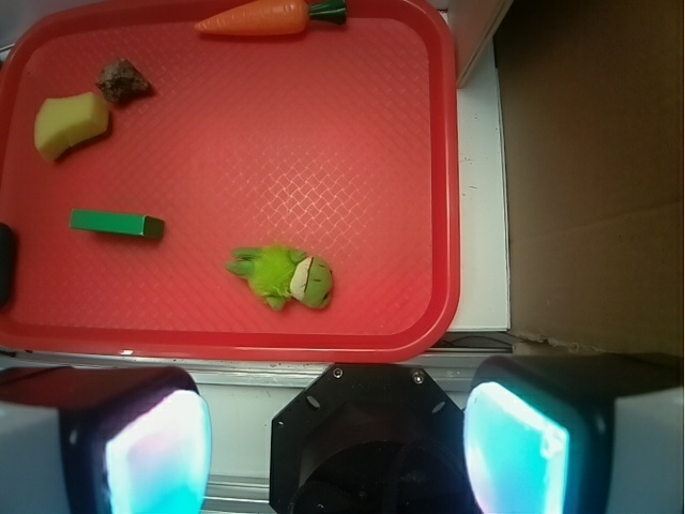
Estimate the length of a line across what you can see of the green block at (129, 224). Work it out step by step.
Actual size ~ 6.9 cm
Opposite edges: (72, 217), (164, 229)
Size in pixels = sqrt((164 - 72)**2 + (229 - 217)**2) = 93 px
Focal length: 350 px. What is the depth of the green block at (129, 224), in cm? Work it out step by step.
Distance = focal length * actual size / size in pixels = 350 * 6.9 / 93 = 26.0 cm
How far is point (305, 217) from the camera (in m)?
0.29
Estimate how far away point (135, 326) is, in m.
0.29
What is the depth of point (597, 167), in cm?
17.3
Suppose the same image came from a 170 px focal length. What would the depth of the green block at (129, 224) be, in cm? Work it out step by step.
Distance = focal length * actual size / size in pixels = 170 * 6.9 / 93 = 12.6 cm
